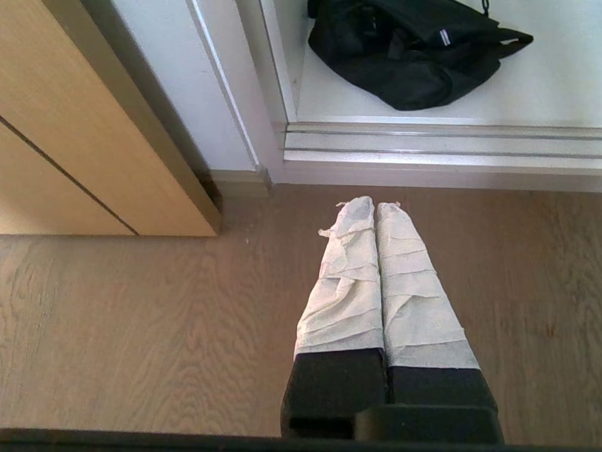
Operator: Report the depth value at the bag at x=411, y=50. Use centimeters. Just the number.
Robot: 73.5
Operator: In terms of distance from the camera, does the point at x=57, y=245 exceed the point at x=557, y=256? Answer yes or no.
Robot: yes
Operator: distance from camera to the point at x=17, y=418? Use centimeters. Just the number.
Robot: 71.8
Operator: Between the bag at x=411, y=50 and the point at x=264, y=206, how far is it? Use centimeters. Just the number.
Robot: 40.6
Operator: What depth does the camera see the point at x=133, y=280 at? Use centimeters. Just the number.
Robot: 79.6
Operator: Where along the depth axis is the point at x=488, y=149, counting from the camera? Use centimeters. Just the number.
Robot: 73.3
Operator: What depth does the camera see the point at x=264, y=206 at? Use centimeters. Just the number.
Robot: 82.7
